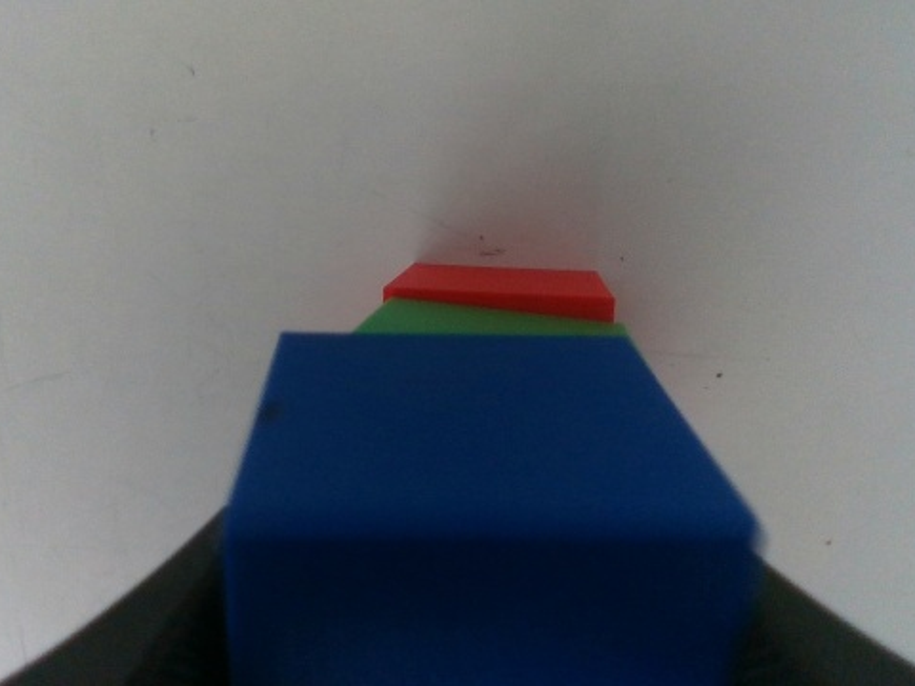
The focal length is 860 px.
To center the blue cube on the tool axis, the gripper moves zero inches right and one inch up.
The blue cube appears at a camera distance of three inches.
